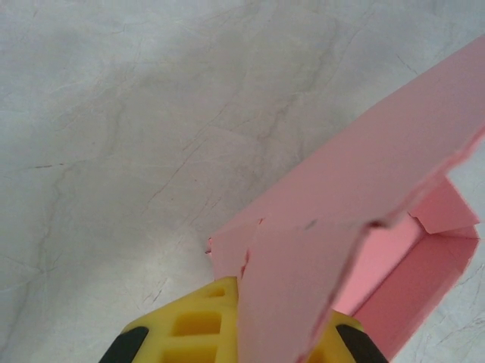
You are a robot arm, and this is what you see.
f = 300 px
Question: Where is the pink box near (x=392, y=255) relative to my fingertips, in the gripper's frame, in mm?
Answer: Move the gripper 114 mm to the right, 72 mm down and 104 mm forward.

